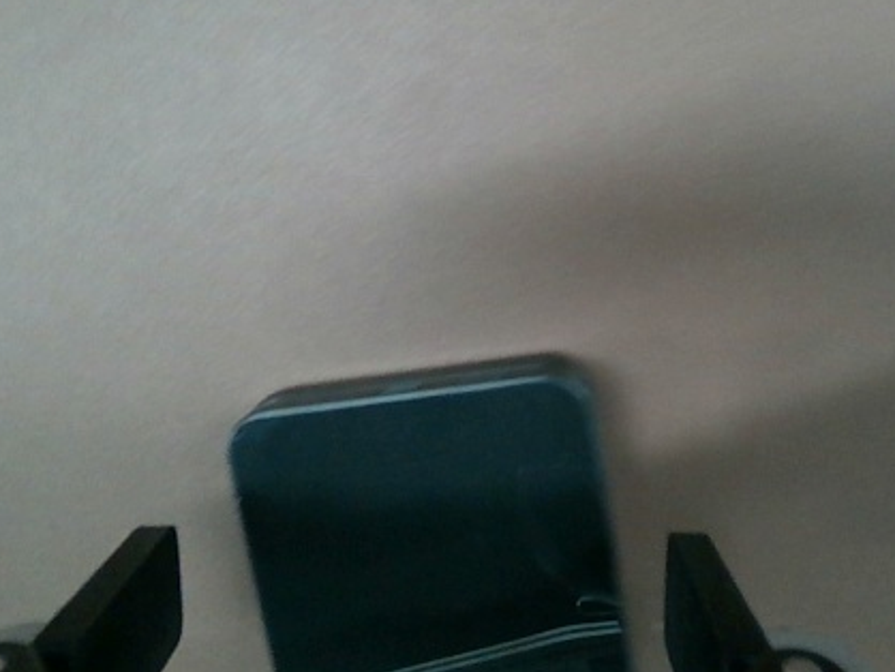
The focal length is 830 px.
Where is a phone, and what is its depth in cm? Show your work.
Position in the image: (429, 542)
Opposite edges: (261, 603), (613, 553)
Apparent span = sqrt((613 - 261)^2 + (603 - 553)^2) = 356 px
Physical span ≈ 7.0 cm
Depth = focal length * physical span / apparent span = 830 * 7.0 / 356 = 16.3 cm
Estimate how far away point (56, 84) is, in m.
0.173
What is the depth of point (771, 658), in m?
0.108
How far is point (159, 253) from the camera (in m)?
0.174
